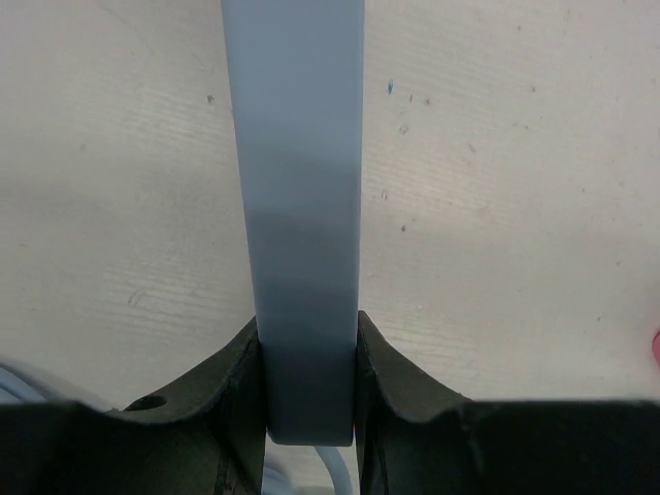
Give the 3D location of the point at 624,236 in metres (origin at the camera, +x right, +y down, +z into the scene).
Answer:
(0.148, -0.007, 0.205)

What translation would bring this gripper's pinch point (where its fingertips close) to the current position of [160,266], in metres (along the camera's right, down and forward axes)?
(-0.069, -0.018, 0.026)

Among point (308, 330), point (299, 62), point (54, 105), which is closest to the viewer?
point (299, 62)

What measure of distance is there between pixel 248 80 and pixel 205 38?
106 mm

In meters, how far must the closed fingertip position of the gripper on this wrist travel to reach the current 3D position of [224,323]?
0.06

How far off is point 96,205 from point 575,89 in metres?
0.23

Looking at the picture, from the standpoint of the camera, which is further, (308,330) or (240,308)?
(240,308)

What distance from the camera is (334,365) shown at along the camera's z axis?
0.350ft

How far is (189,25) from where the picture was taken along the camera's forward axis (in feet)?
0.54

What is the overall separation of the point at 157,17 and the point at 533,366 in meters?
0.24

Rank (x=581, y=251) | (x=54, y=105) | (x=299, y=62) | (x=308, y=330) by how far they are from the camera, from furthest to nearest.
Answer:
1. (x=581, y=251)
2. (x=54, y=105)
3. (x=308, y=330)
4. (x=299, y=62)

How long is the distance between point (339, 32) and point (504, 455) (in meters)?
0.07

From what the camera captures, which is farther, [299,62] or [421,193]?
[421,193]

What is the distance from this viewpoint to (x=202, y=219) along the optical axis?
0.17 meters

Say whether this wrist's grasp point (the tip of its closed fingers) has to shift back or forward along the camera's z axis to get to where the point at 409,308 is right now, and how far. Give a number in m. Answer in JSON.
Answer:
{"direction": "forward", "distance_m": 0.045}

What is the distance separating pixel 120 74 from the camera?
0.531 ft

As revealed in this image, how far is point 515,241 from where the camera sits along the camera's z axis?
0.645ft

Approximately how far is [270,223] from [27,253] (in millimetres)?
136

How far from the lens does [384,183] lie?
0.18 metres

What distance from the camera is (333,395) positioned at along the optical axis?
4.33 inches

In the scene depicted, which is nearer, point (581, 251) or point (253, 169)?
point (253, 169)

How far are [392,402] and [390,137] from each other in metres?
0.14

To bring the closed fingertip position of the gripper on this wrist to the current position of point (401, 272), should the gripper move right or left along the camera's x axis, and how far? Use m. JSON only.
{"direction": "right", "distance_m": 0.039}

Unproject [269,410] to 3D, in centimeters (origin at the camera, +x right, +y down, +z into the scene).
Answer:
(-1.9, 4.6, 11.4)

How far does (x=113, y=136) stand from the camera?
0.17 metres

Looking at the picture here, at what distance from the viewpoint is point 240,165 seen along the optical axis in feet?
0.29

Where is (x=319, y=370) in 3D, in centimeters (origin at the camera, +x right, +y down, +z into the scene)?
(-0.5, 3.2, 10.7)
